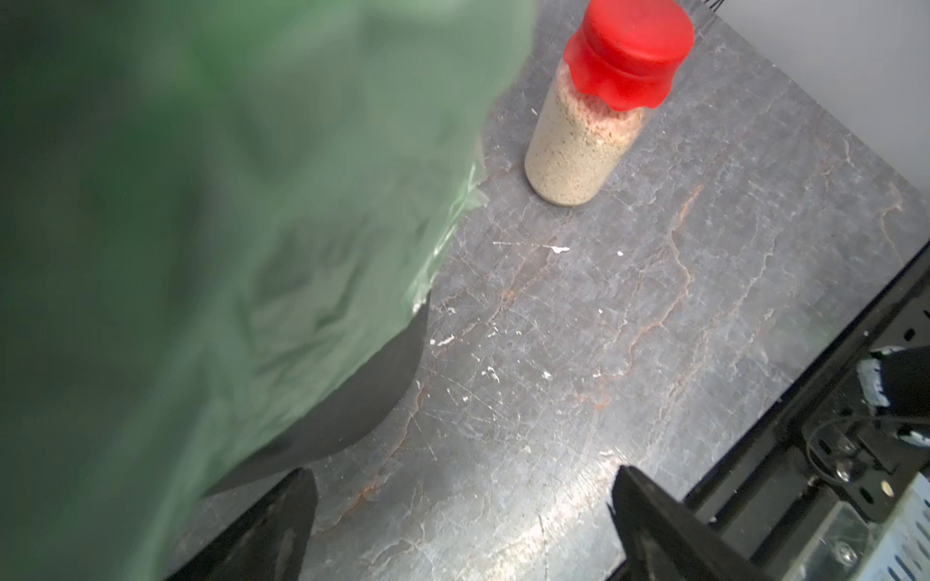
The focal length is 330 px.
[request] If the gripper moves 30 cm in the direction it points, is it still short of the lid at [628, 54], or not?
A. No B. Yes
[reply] A. No
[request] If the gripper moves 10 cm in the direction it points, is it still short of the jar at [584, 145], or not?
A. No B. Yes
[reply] B. Yes
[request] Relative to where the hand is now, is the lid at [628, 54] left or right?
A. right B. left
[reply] A. right
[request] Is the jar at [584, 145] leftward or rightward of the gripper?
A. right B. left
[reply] A. right
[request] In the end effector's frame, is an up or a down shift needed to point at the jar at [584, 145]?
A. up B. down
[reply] A. up
